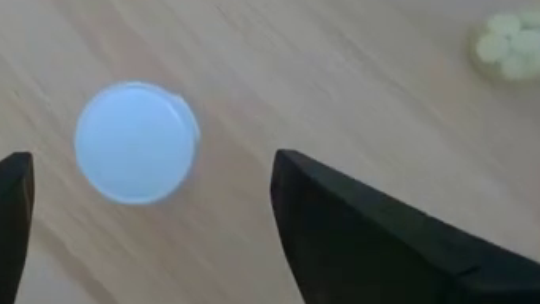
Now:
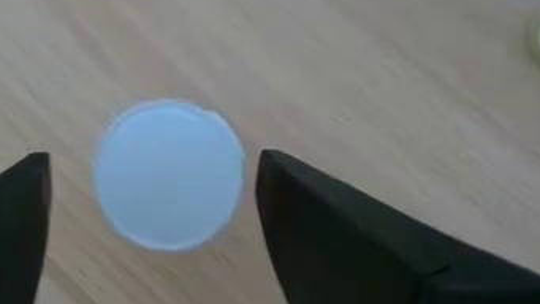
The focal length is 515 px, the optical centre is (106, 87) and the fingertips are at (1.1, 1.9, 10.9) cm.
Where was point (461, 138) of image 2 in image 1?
[405, 131]
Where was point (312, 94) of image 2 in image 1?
[276, 85]
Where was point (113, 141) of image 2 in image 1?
[92, 113]
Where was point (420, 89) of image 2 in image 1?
[372, 87]
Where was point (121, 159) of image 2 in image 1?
[98, 127]
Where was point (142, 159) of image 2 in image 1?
[114, 129]
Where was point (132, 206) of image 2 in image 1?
[105, 168]
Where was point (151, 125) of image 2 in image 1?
[122, 101]
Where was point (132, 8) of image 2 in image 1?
[121, 3]
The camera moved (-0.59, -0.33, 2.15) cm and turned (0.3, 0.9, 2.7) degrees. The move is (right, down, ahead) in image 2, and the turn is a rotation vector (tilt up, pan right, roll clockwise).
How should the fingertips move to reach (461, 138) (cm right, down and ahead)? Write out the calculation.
Same point in image 1: (405, 131)
Lens distortion: small
With the camera's turn undone = (405, 131) rotated by (-0.3, -0.9, -2.7) degrees = (396, 119)
Disparity in x = 396 - 461 = -65 px
Pixels from centre = 396 - 106 = 290 px
Depth = (focal length × move right - pixels from centre × move ahead) / disparity = (515 × (-0.59) - 290 × 2.15) / (-65) = (-303.85 - 623.5) / (-65) = -927.35 / (-65) = 14.3 cm
Right of the camera = (x - centre x) × depth / focal length = (461 - 106) × 14.3 / 515 = 9.9 cm
Down from the camera = (y - centre y) × depth / focal length = (138 - 87) × 14.3 / 515 = 1.4 cm
From the fingertips = (right, down, depth) - fingertips = (9.9, 1.4, 14.3) - (1.1, 1.9, 10.9) = (8.8, -0.5, 3.4) cm
Is that point where the fingertips would close? no
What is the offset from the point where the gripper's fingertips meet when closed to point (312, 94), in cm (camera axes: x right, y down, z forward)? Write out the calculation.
Same point in image 1: (276, 85)
Lens distortion: small
With the camera's turn undone = (276, 85) rotated by (-0.3, -0.9, -2.7) degrees = (267, 80)
Disparity in x = 267 - 312 = -45 px
Pixels from centre = 267 - 106 = 161 px
Depth = (focal length × move right - pixels from centre × move ahead) / disparity = (515 × (-0.59) - 161 × 2.15) / (-45) = (-303.85 - 346.15) / (-45) = -650 / (-45) = 14.4 cm
Right of the camera = (x - centre x) × depth / focal length = (312 - 106) × 14.4 / 515 = 5.8 cm
Down from the camera = (y - centre y) × depth / focal length = (94 - 87) × 14.4 / 515 = 0.2 cm
From the fingertips = (right, down, depth) - fingertips = (5.8, 0.2, 14.4) - (1.1, 1.9, 10.9) = (4.7, -1.7, 3.5) cm
Is that point where the fingertips would close? no
